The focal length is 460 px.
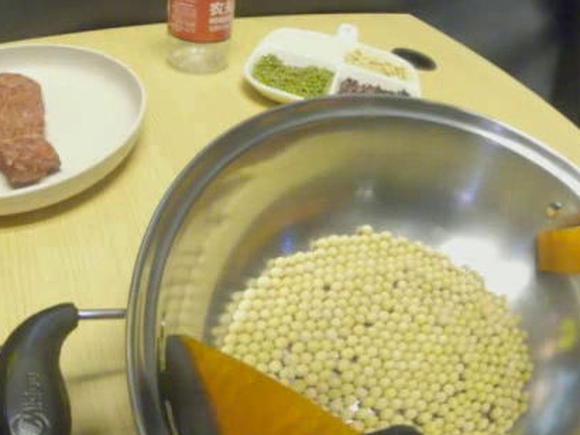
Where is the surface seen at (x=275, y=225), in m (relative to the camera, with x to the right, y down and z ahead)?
(-0.007, 0.004, 0.238)

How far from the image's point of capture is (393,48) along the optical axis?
51.6 cm

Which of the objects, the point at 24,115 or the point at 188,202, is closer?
the point at 188,202

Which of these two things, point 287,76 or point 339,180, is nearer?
point 339,180

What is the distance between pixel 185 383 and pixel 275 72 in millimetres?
332

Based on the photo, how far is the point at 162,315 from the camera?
150 mm

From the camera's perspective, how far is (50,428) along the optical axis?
0.093 m

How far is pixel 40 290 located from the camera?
0.682ft

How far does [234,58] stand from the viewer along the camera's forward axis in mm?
429

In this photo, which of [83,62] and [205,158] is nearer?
[205,158]

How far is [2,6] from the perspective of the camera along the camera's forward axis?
35.7 centimetres

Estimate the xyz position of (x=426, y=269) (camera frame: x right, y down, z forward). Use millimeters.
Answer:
(87, 37, 269)

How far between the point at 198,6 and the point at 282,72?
10.0cm

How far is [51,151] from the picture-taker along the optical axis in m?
0.258

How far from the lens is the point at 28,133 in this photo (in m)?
0.264

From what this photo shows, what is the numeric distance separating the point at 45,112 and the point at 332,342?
0.902 feet

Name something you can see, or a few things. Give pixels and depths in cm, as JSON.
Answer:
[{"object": "steel pot", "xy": [393, 202], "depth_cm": 27.7}]

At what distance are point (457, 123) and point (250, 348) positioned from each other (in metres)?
0.182
